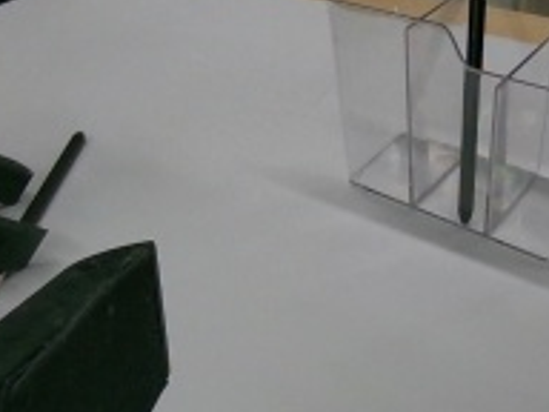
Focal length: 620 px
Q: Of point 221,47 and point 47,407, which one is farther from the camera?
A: point 221,47
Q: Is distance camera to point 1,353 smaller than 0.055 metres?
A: no
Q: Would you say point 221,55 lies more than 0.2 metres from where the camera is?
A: yes
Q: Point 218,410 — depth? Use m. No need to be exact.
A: 0.24 metres
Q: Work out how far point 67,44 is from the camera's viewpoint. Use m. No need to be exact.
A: 0.53 metres
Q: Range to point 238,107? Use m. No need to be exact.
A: 0.41 metres
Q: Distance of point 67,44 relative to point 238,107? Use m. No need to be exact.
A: 0.19 metres
